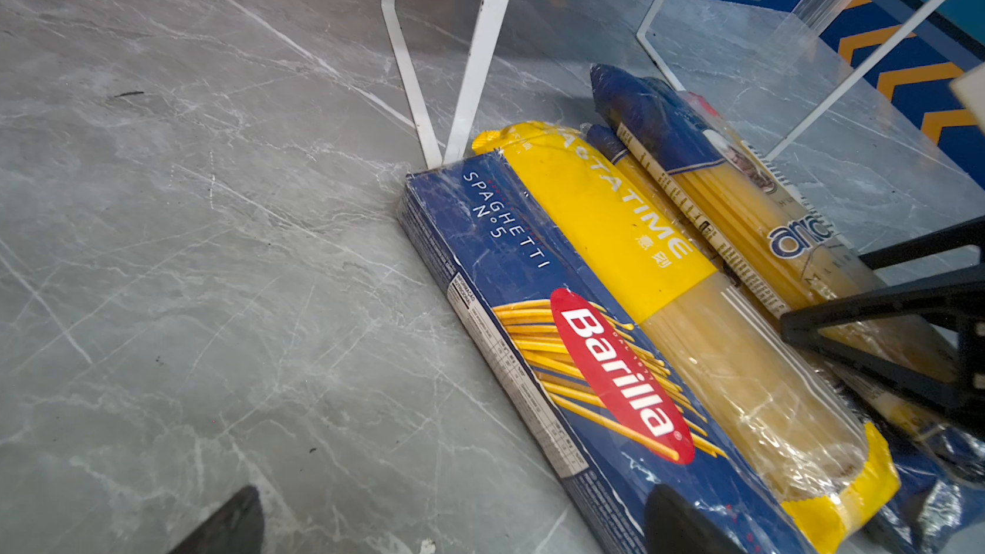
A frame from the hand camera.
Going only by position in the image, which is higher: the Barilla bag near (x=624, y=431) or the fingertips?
In the image, the Barilla bag near (x=624, y=431) appears higher than the fingertips.

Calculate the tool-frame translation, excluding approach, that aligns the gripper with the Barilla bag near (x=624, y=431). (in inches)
It's 2.7 in to the right and 1.5 in down in the gripper's frame.

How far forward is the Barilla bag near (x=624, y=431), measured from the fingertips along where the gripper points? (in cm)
About 5.9 cm.

